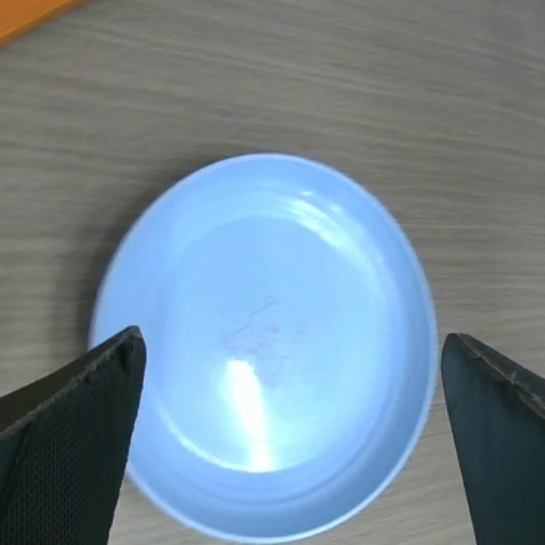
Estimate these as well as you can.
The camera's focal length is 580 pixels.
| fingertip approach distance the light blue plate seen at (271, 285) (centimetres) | 11.9 |
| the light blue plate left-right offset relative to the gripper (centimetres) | left: 1.7 |
